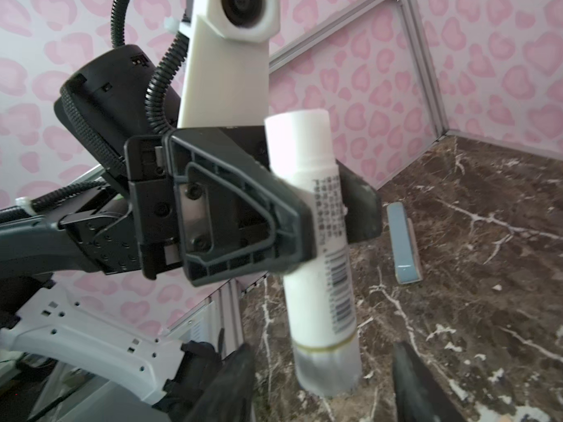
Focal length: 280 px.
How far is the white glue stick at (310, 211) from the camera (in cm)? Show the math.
True size ≈ 8.9 cm
Edges: (299, 110), (332, 396)
Size in the image = √((332 − 299)² + (396 − 110)²) = 288 px
Distance from the camera = focal length × true size / size in the image = 280 × 8.9 / 288 = 8.7 cm
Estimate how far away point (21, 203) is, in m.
0.256
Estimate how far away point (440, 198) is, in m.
0.613
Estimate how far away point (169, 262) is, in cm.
13.8
